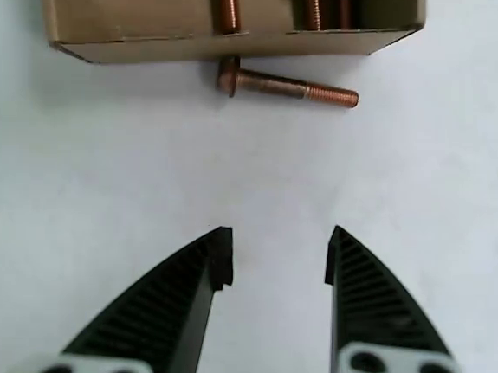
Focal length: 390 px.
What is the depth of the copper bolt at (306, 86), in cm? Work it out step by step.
Actual span ≈ 7.5 cm
Endpoints: (218, 74), (357, 94)
Span in the image = √((357 - 218)² + (94 - 74)²) = 140 px
Distance from the camera = focal length · actual span / span in the image = 390 · 7.5 / 140 = 20.9 cm
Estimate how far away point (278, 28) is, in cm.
21.0
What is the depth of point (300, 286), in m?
0.227
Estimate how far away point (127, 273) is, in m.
0.220
